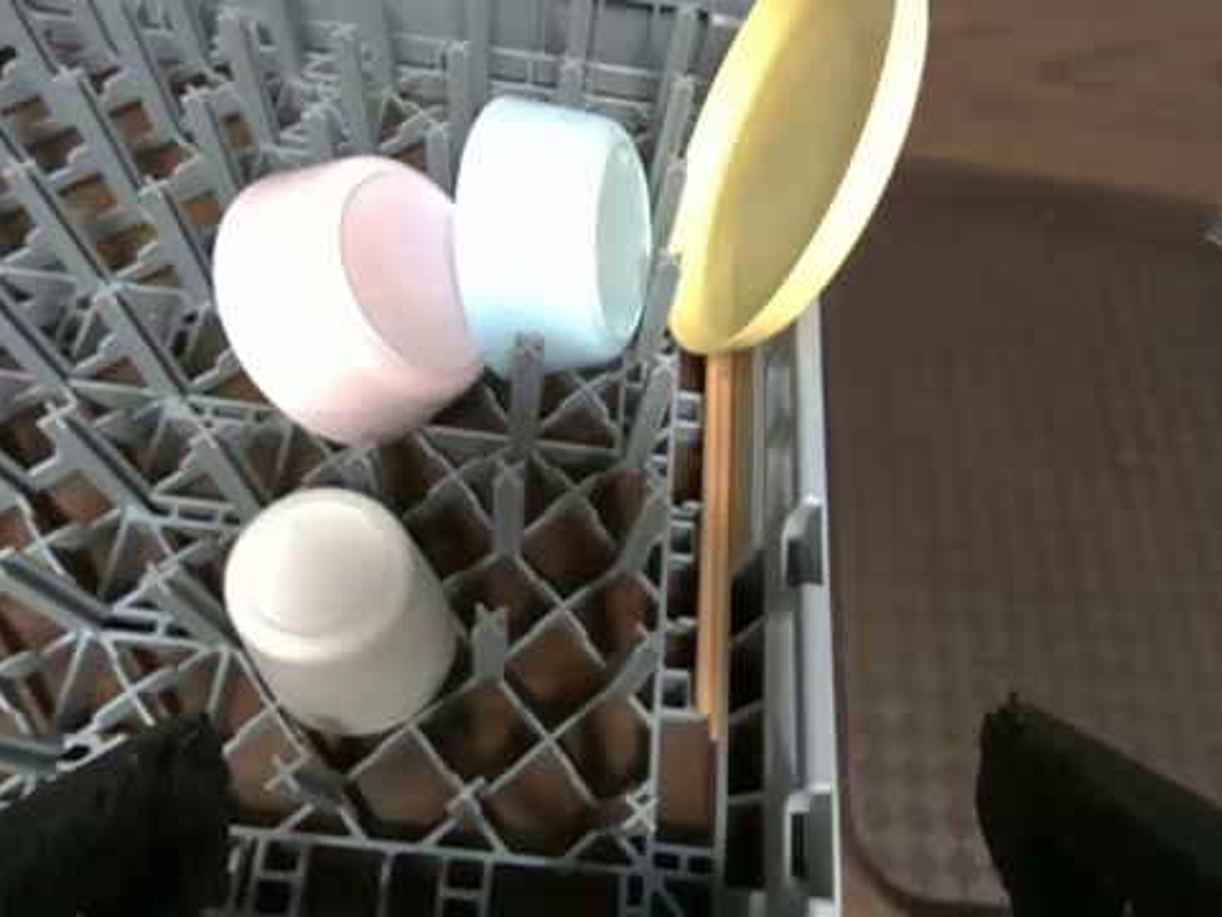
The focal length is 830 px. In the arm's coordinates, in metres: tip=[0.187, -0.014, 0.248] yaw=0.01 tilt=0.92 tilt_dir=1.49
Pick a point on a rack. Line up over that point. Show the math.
Rack: pixel (795, 635)
Where the gripper would land: (508, 836)
Error right in the image ≈ 0.096 m
Error up in the image ≈ 0.063 m
Image right, in the arm's axes = (cos(yaw), sin(yaw)) = (cos(0.01), sin(0.01)) = (1.000, 0.010)
Image up, in the arm's axes = (-sin(yaw), cos(yaw)) = (-0.010, 1.000)
Move = error right * image right + error up * image up = 0.096 * (1.000, 0.010) + 0.063 * (-0.010, 1.000) = (0.095, 0.064) m
Goal = tip + move = (0.187, -0.014) + (0.095, 0.064) = (0.282, 0.050) m
Distance to move = sqrt(0.095^2 + 0.064^2) = 0.115 m
Lined up before moving (within 0.02 m)? 0.115 >= 0.02, so no
